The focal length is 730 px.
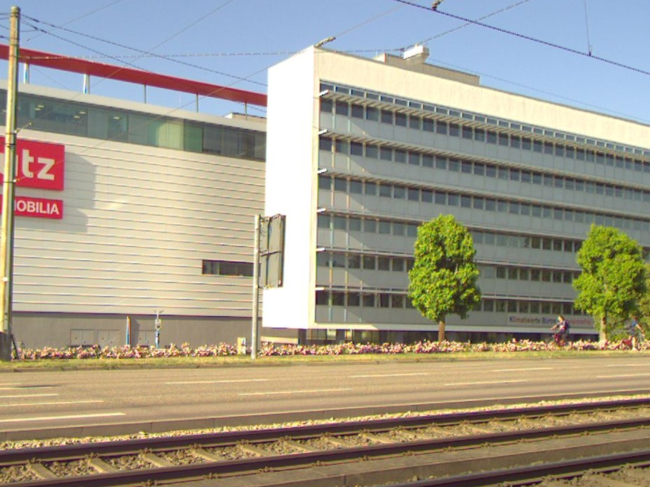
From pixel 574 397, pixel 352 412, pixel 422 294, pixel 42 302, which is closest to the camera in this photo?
pixel 352 412

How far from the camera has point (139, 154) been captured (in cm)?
7582

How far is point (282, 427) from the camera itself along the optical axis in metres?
9.48

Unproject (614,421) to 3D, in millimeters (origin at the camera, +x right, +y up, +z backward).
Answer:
(4180, -2542, -11517)

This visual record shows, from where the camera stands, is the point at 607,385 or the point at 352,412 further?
the point at 607,385

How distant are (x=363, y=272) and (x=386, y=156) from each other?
36.5 ft

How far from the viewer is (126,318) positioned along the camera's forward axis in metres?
73.8

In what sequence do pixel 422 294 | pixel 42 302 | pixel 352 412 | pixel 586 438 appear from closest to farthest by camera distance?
1. pixel 586 438
2. pixel 352 412
3. pixel 422 294
4. pixel 42 302

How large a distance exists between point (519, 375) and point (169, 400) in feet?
34.4

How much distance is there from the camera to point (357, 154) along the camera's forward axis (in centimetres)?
7167

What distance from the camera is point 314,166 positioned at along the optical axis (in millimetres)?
68448

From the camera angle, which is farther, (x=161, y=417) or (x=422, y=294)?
(x=422, y=294)

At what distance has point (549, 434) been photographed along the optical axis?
30.2ft

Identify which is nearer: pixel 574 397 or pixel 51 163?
pixel 574 397

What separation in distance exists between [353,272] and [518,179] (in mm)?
24752

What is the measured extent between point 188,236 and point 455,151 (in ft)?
94.8

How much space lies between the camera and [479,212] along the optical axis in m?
81.4

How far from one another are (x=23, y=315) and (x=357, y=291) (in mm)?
32294

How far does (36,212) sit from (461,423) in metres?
65.2

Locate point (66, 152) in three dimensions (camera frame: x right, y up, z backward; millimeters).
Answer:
(-25720, 8857, -70938)

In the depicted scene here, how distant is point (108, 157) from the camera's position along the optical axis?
73.6 m

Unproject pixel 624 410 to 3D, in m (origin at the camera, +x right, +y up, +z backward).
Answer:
(4.86, -2.69, -13.03)

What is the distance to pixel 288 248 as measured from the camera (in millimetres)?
69364
